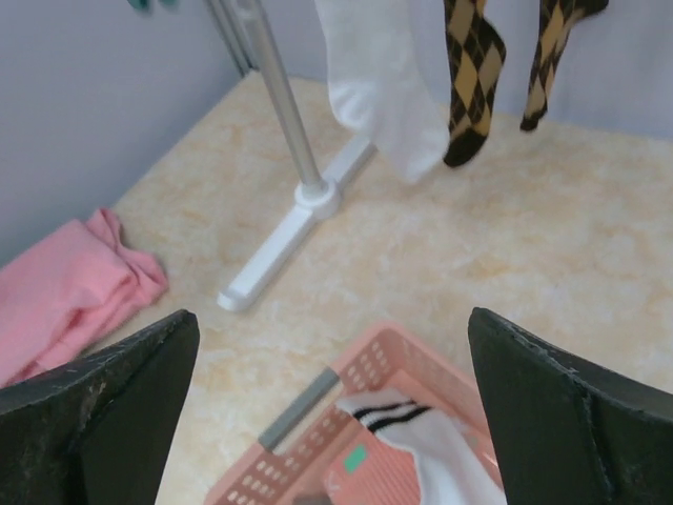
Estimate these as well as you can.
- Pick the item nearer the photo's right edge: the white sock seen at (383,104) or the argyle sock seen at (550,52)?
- The argyle sock.
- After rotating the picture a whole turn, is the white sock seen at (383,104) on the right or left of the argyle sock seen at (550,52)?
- Left.
